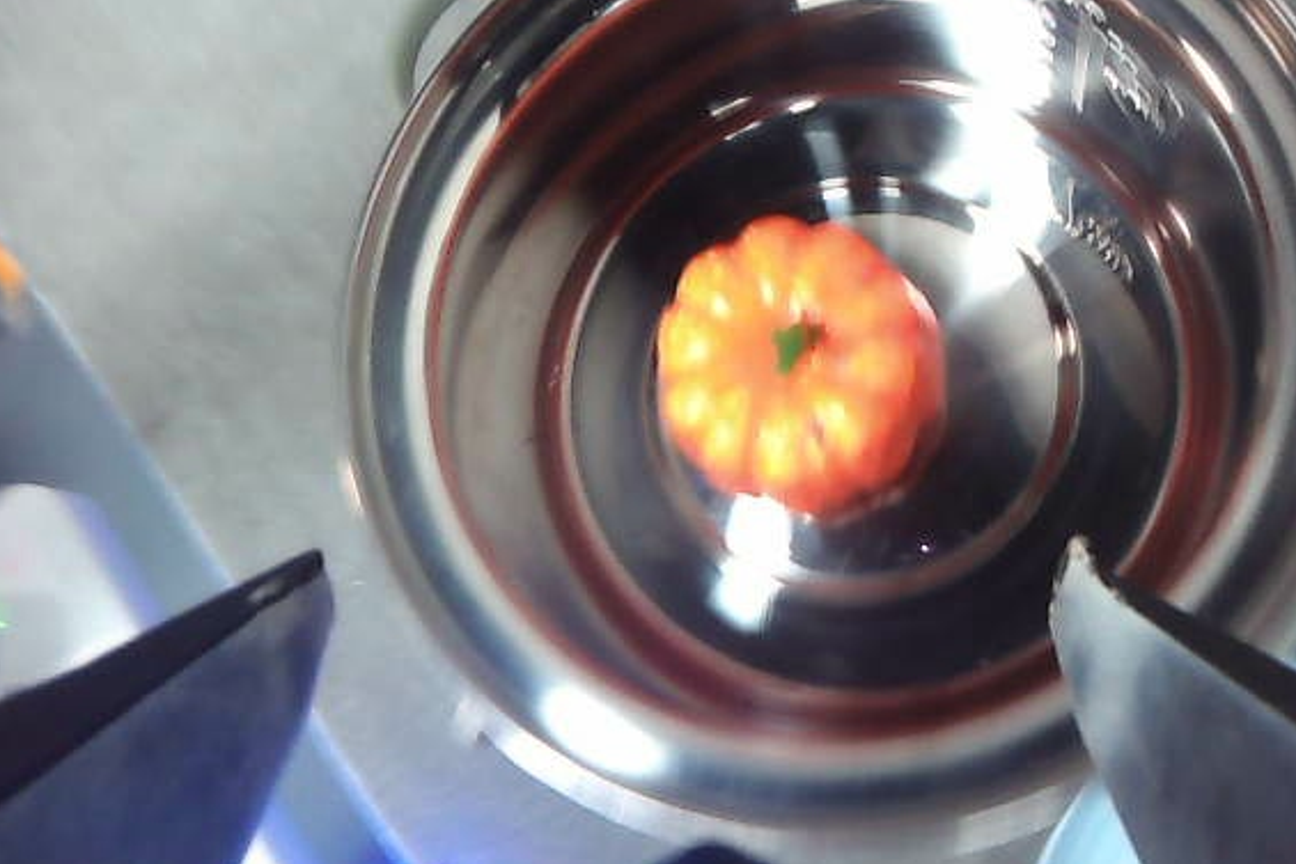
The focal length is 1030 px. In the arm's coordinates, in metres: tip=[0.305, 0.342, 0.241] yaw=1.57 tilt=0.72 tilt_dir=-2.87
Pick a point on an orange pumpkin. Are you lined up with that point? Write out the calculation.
Orange pumpkin: at (797, 365)
Spot straight below the gripper: (831, 655)
Gap right in the picture ≈ -0.001 m
Gap up in the picture ≈ 0.069 m
Picture right, in the arm's axes = (cos(yaw), sin(yaw)) = (cos(1.57), sin(1.57)) = (0.001, 1.000)
Picture up, in the arm's axes = (-sin(yaw), cos(yaw)) = (-1.000, 0.001)
Move = gap right × picture right + gap up × picture up = -0.001 × (0.001, 1.000) + 0.069 × (-1.000, 0.001) = (-0.069, -0.001) m
New position = tip + move = (0.305, 0.342) + (-0.069, -0.001) = (0.236, 0.341) m
Length of the move = √((-0.069)² + (-0.001)²) = 0.069 m
Lined up (within 0.02 m)? 0.069 ≥ 0.02, so no
